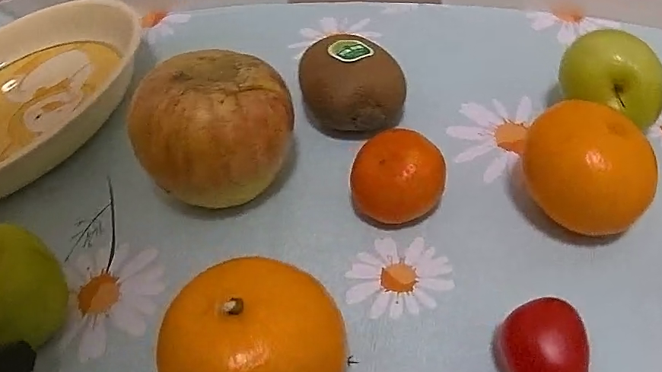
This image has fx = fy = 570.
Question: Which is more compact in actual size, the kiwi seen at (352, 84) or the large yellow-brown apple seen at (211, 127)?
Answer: the kiwi

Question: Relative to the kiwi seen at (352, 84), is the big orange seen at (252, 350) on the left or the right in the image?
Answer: left

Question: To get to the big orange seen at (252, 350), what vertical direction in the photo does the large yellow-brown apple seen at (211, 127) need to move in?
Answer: down

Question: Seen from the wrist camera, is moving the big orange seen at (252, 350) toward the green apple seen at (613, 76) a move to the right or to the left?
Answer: right

